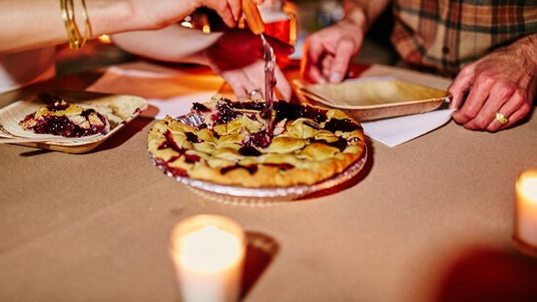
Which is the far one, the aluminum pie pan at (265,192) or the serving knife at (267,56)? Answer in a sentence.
Of the aluminum pie pan at (265,192) and the serving knife at (267,56), the one sitting further away is the serving knife.
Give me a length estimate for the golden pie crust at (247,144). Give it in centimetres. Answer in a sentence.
From one end to the other, the golden pie crust at (247,144) is roughly 23.6 cm.
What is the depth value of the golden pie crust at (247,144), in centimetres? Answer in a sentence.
The z-distance from the camera to the golden pie crust at (247,144) is 83.6 cm.
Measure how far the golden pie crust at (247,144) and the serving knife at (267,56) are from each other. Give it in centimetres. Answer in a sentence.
The 3D distance between the golden pie crust at (247,144) and the serving knife at (267,56) comes to 11.6 cm.
